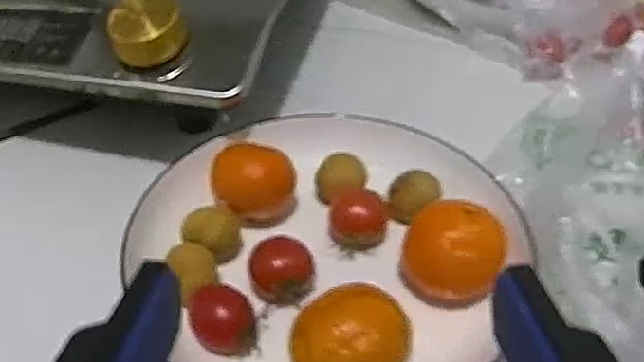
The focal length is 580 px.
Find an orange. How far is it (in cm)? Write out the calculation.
Pixel: (347, 347)
Edges: (291, 357), (410, 333)
Span in pixels = sqrt((410 - 291)^2 + (357 - 333)^2) = 121 px
Actual span: about 4.2 cm
Depth = focal length * actual span / span in pixels = 580 * 4.2 / 121 = 20.1 cm
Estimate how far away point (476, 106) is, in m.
0.39
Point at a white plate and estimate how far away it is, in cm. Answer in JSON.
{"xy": [453, 355], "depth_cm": 21.9}
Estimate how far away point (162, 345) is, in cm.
10.1
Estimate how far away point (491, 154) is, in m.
0.32
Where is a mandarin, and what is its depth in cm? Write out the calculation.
Pixel: (252, 180)
Edges: (210, 174), (293, 191)
Span in pixels = sqrt((293 - 210)^2 + (191 - 174)^2) = 85 px
Actual span: about 4.0 cm
Depth = focal length * actual span / span in pixels = 580 * 4.0 / 85 = 27.3 cm
